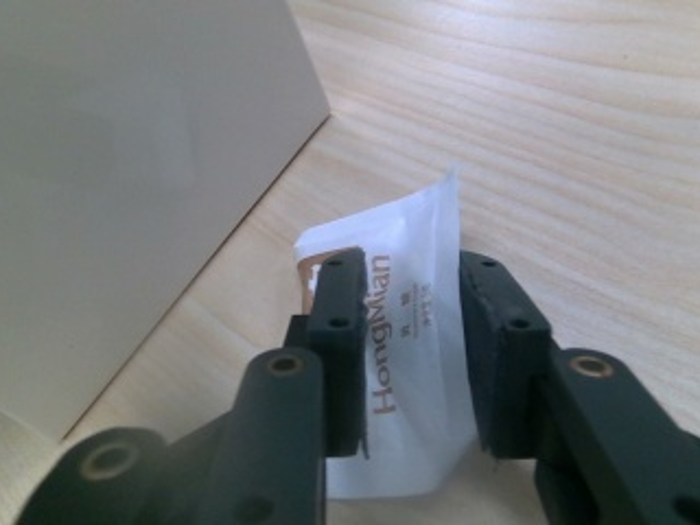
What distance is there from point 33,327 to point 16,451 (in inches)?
2.06

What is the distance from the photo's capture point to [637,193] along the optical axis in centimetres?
12.6

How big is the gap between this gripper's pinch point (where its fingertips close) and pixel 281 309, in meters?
0.044

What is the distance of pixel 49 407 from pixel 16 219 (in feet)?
0.178

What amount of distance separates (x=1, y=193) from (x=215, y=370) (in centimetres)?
6.7

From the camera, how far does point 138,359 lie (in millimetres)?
145

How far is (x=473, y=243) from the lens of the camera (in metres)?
0.132

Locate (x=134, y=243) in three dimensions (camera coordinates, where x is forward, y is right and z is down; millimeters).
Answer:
(129, -57, -5)

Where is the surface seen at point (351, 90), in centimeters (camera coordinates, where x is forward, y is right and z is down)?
(17.4, 0.1, -6.3)

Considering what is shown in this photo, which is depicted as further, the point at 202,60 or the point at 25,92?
the point at 202,60

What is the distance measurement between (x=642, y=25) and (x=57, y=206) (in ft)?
0.587

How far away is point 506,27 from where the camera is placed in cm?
16.7

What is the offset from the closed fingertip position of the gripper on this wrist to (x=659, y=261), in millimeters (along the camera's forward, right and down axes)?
(4, 65, -7)

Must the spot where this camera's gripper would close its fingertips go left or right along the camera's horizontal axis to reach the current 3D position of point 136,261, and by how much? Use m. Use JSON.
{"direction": "left", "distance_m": 0.071}

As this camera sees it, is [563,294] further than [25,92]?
Yes

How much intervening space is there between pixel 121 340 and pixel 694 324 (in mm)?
149

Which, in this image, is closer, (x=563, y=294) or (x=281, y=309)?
(x=563, y=294)

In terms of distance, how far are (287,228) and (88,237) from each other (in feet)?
0.185

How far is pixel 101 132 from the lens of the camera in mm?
110

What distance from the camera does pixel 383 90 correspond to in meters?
0.169

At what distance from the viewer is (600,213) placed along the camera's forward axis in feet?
0.414

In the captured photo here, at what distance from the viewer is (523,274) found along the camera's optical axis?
12.5 cm

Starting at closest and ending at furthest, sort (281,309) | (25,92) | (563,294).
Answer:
(25,92) → (563,294) → (281,309)

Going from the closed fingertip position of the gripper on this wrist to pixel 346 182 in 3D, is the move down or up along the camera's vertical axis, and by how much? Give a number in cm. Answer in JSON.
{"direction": "up", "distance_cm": 3.2}

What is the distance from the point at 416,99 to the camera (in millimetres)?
163

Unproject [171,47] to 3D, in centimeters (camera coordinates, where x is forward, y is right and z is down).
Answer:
(11.5, -4.3, -5.2)

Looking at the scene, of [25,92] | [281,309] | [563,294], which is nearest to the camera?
[25,92]
